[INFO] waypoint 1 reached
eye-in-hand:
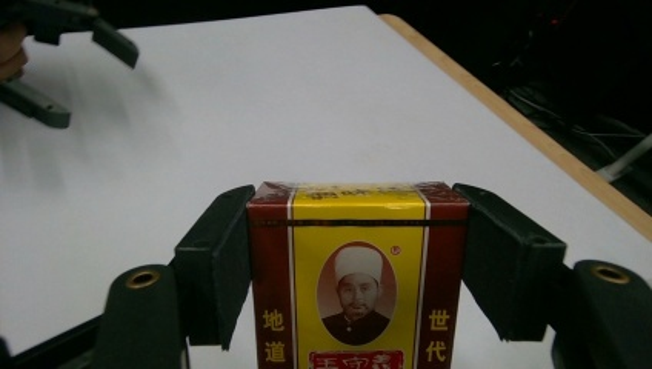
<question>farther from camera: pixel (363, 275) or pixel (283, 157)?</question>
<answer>pixel (283, 157)</answer>
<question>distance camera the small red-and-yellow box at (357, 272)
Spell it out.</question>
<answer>eight centimetres</answer>
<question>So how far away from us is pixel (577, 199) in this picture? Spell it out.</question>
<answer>thirty-six centimetres</answer>
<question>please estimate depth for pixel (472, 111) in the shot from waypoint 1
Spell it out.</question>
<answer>forty-two centimetres</answer>
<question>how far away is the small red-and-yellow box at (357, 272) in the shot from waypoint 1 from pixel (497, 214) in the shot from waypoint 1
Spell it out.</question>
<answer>four centimetres</answer>
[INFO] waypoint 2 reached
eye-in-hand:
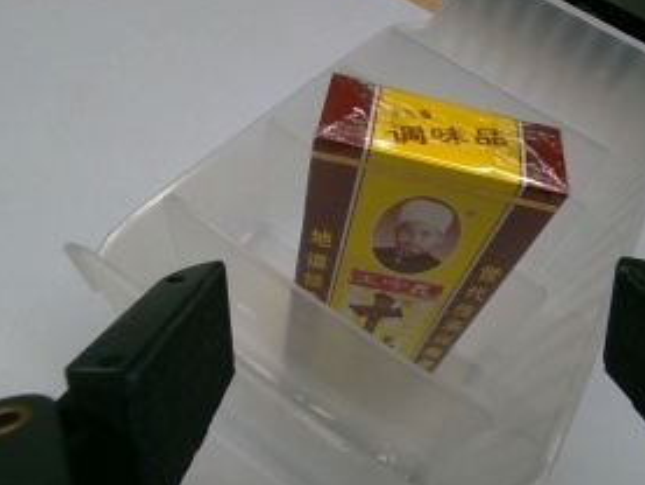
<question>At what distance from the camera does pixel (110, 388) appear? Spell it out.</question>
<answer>six centimetres</answer>
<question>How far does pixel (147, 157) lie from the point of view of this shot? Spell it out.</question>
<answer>twenty-seven centimetres</answer>
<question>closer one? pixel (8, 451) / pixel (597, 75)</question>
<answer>pixel (8, 451)</answer>
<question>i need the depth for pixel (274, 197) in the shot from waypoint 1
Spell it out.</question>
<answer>nine centimetres</answer>
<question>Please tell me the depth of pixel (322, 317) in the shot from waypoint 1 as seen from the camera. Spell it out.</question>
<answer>nine centimetres</answer>
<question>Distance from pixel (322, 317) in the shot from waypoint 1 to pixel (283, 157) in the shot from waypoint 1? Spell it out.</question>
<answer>twenty-four centimetres</answer>
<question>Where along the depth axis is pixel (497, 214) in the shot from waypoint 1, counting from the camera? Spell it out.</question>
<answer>eight centimetres</answer>
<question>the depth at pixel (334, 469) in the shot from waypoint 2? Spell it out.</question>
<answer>fifteen centimetres</answer>
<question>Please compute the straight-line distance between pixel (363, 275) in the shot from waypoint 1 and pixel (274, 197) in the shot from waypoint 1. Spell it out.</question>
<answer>three centimetres</answer>
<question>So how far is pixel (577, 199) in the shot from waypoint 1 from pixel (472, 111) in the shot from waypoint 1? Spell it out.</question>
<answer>fifteen centimetres</answer>
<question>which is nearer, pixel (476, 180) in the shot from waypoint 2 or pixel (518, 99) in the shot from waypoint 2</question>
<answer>pixel (476, 180) in the shot from waypoint 2</answer>
